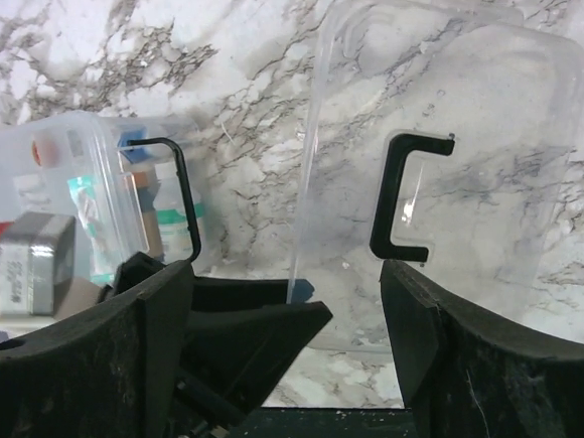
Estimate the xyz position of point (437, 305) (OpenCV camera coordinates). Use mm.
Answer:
(36, 21, 97)

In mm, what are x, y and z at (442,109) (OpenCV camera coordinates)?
(116, -84, 300)

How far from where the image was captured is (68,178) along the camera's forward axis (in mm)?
324

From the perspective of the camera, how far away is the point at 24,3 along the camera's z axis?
464 mm

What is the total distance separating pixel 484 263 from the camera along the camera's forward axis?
313 millimetres

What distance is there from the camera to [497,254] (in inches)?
12.09

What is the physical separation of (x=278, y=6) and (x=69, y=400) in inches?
13.46

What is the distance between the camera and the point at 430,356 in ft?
0.314

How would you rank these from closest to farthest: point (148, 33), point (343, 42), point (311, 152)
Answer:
point (343, 42) → point (311, 152) → point (148, 33)

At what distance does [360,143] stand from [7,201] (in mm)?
325

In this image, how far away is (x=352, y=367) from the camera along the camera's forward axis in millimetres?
390

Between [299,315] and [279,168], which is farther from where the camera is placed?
[279,168]

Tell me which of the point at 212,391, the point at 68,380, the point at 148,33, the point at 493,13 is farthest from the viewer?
the point at 148,33

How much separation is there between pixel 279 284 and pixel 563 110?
9.07 inches

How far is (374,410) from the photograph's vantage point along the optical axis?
39.2 cm

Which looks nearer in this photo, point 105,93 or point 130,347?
point 130,347

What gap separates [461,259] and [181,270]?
0.256 m

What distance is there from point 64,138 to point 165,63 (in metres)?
0.136

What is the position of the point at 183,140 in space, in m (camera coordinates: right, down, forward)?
(-0.110, -0.080, 0.406)

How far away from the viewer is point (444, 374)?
8.8 cm

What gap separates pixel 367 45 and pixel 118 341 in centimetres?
29.5

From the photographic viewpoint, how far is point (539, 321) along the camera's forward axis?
305 mm

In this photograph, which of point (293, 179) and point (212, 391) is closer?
point (212, 391)
